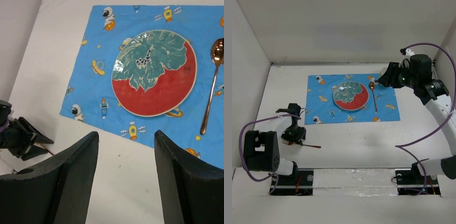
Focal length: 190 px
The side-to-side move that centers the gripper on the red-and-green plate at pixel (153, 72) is 58 millimeters right.
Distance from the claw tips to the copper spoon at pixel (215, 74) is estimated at 334 millimeters.
